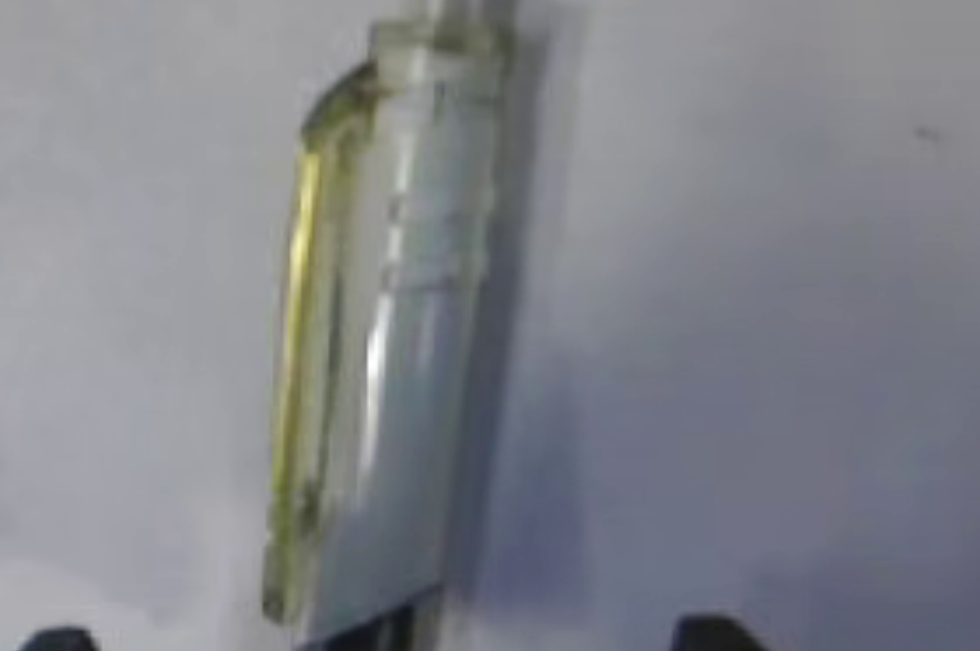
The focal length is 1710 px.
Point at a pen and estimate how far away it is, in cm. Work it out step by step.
Position in the image: (404, 141)
Endpoints: (270, 533), (447, 554)
Apparent size = √((447 − 270)² + (554 − 533)²) = 178 px
True size ≈ 1.4 cm
Depth = focal length × true size / apparent size = 1710 × 1.4 / 178 = 13.4 cm
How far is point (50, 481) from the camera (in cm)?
14.5
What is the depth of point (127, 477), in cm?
14.3
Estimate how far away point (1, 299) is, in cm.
14.3
